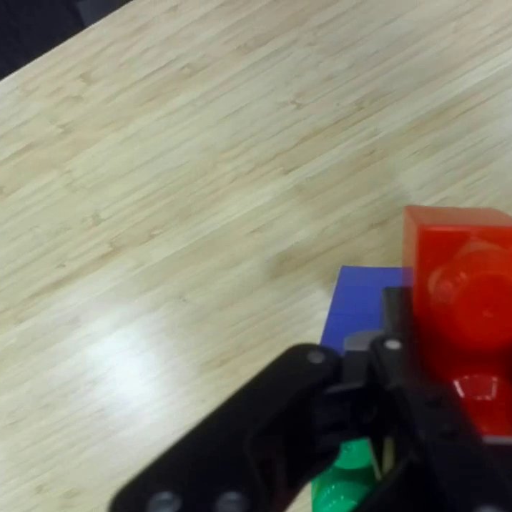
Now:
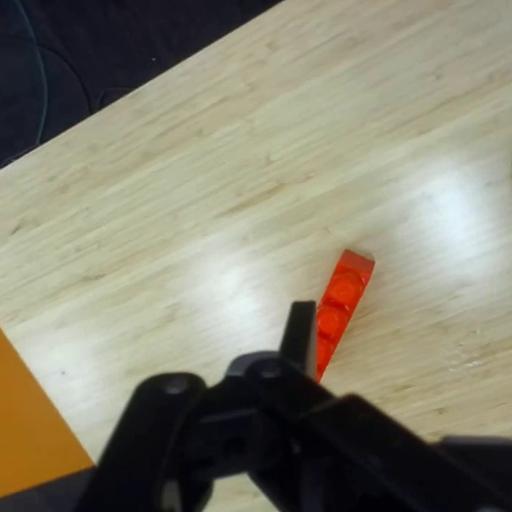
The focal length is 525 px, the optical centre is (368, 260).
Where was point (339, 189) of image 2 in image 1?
[193, 246]
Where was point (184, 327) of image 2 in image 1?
[4, 444]
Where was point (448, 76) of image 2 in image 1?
[310, 104]
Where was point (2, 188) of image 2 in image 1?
out of view
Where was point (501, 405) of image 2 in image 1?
hidden
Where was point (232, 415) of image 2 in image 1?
on the gripper
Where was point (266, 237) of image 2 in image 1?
[105, 315]
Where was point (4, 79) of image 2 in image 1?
out of view
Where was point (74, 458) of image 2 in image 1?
out of view
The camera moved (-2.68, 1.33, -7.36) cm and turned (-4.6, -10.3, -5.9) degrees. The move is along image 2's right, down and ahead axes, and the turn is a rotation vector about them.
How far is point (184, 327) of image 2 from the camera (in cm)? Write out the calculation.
Match in image 1: (4, 444)
Lens distortion: small
Without the rotation = (4, 444) rotated by (4.6, 10.3, 5.9) degrees = (123, 353)
Shift in x = 123 - 184 = -61 px
Pixels from centre = 123 - 368 = -245 px
Depth = (focal length * move right - pixels from centre * move ahead) / shift = (525 * (-2.68) - (-245) * (-7.36)) / (-61) = (-1407 - 1803.2) / (-61) = -3210.2 / (-61) = 52.6 cm
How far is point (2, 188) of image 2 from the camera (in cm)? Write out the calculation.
Match in image 1: out of view, so can't triangulate
Depth ≈ 51.1 cm
